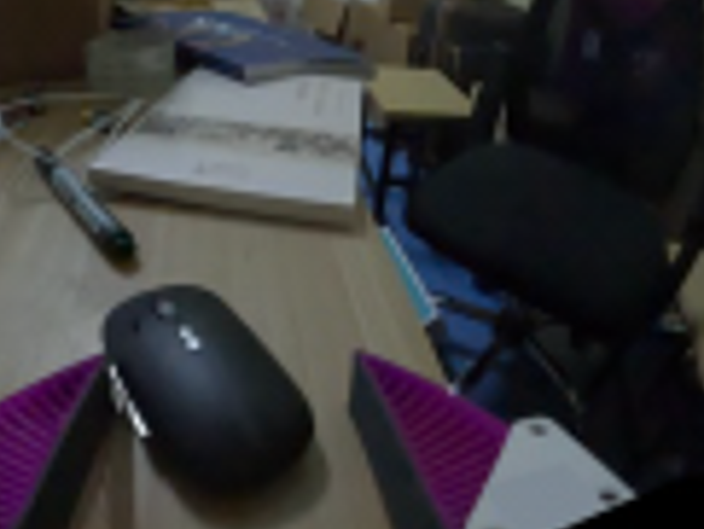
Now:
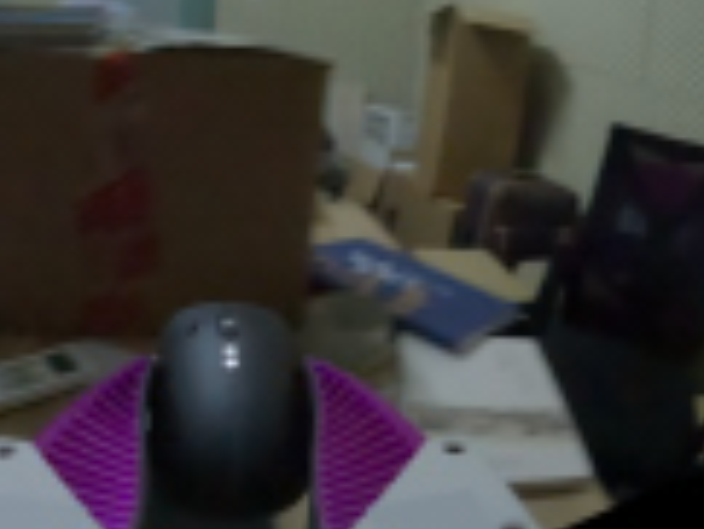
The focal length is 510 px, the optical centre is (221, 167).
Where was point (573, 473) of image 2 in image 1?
[332, 200]
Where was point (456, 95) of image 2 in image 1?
out of view
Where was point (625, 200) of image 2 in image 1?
[569, 7]
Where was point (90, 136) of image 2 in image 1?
out of view
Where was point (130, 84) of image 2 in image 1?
out of view
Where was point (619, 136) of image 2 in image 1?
out of view
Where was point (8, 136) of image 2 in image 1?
out of view
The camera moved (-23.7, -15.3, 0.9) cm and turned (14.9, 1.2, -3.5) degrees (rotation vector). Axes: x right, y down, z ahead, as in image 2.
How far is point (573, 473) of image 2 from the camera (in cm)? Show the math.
Same point in image 1: (332, 200)
Lens distortion: too large to triangulate
Depth ≈ 27.7 cm
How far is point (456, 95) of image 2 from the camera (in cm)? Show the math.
Same point in image 1: out of view, so can't triangulate
Depth ≈ 190.9 cm
